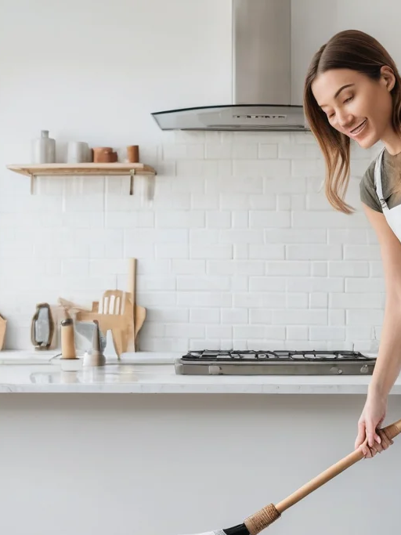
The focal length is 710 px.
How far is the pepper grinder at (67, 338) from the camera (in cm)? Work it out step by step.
Opposite edges: (67, 317), (69, 359)
Physical size ≈ 15.7 cm
Apparent size = √((69 − 67)² + (359 − 317)²) = 42 px
Distance from the camera = focal length × physical size / apparent size = 710 × 15.7 / 42 = 265.4 cm
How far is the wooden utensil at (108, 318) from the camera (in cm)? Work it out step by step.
Opposite edges: (118, 289), (118, 355)
Physical size ≈ 32.1 cm
Apparent size = 355 − 289 = 66 px
Distance from the camera = focal length × physical size / apparent size = 710 × 32.1 / 66 = 345.3 cm
